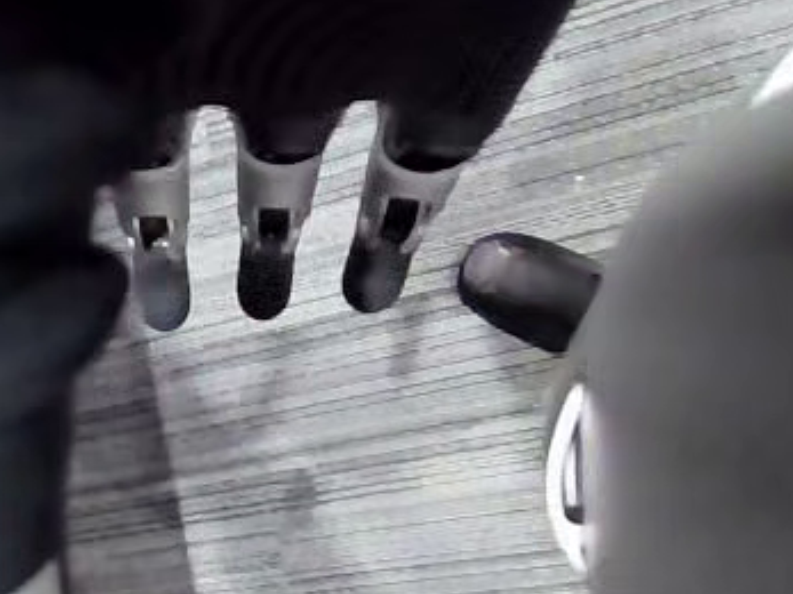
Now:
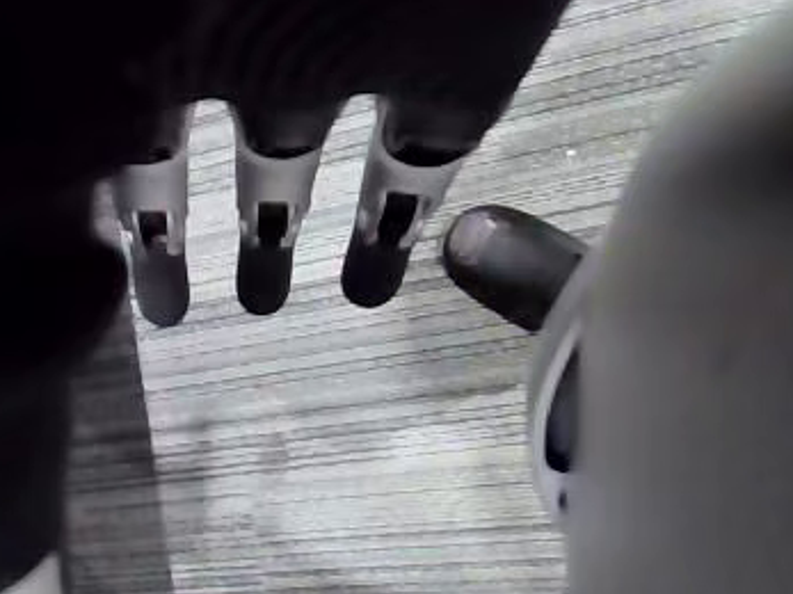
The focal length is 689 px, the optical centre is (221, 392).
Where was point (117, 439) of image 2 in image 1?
[136, 485]
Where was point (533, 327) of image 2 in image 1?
[556, 349]
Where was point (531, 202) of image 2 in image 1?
[543, 227]
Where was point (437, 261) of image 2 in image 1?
[452, 288]
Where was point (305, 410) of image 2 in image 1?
[329, 444]
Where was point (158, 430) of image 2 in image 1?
[182, 472]
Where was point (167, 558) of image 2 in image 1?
out of view
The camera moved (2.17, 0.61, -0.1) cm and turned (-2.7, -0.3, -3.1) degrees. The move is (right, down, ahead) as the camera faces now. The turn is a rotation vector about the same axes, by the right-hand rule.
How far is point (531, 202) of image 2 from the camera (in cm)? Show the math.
Same point in image 1: (543, 227)
Lens distortion: small
Corrected for the turn = (543, 227) rotated by (2.7, 0.3, 3.1) degrees = (561, 210)
Shift in x = 561 - 531 = 30 px
Pixels from centre = 561 - 221 = 340 px
Depth = (focal length · move right - pixels from centre · move ahead) / shift = (689 · 2.17 - 340 · (-0.1)) / 30 = (1495.13 - (-34)) / 30 = 1529.13 / 30 = 51.0 cm
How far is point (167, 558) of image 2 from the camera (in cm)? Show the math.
Same point in image 1: out of view, so can't triangulate
Depth ≈ 62.6 cm
